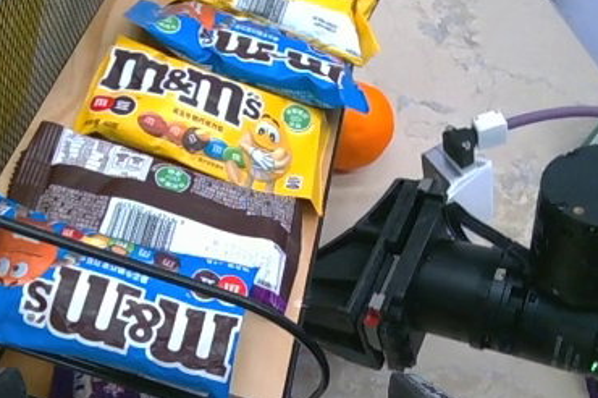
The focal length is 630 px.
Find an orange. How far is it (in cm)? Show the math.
Position in the image: (366, 135)
Endpoints: (358, 168), (378, 88)
Size in pixels = √((378 − 358)² + (168 − 88)²) = 82 px
Physical size ≈ 6.9 cm
Distance = focal length × physical size / size in pixels = 630 × 6.9 / 82 = 53.0 cm
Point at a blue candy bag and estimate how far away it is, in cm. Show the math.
Position in the image: (248, 50)
Endpoints: (131, 9), (361, 91)
Size in pixels = √((361 − 131)² + (91 − 9)²) = 244 px
Physical size ≈ 13.1 cm
Distance = focal length × physical size / size in pixels = 630 × 13.1 / 244 = 33.8 cm
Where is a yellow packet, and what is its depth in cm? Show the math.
Position in the image: (257, 139)
Endpoints: (92, 81), (321, 160)
Size in pixels = √((321 − 92)² + (160 − 81)²) = 242 px
Physical size ≈ 12.1 cm
Distance = focal length × physical size / size in pixels = 630 × 12.1 / 242 = 31.5 cm
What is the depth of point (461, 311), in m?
0.336
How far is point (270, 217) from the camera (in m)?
0.294
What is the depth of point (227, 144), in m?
0.310
